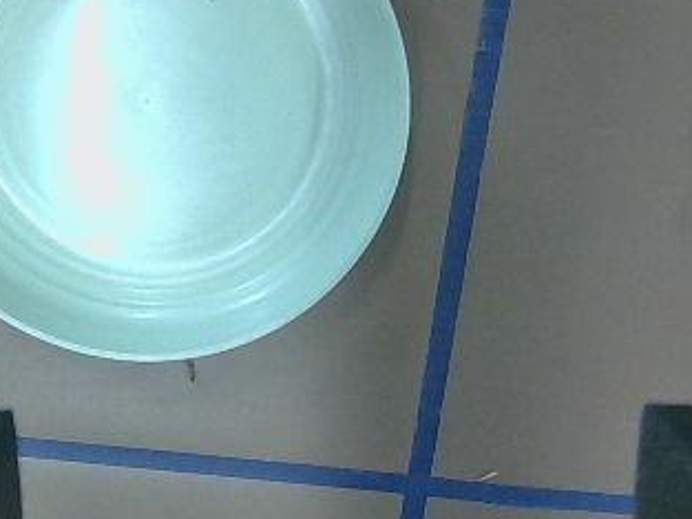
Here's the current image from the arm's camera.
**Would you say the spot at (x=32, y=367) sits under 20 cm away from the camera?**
No

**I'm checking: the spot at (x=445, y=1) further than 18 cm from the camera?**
Yes

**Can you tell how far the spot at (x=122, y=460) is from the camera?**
Approx. 45.4 cm

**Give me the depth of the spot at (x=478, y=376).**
Approx. 44.4 cm

